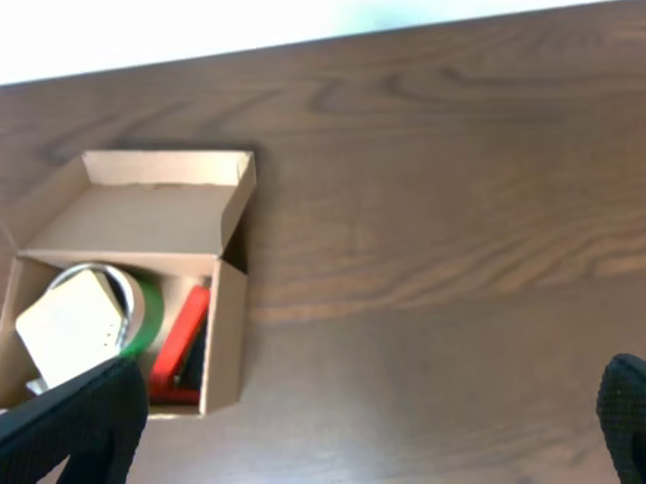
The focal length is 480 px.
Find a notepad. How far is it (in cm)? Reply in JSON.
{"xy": [68, 327], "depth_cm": 42.1}
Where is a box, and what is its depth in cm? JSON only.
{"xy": [136, 211], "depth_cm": 50.5}
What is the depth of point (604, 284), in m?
0.52
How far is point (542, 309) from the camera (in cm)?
51.6
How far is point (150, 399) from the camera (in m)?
0.46
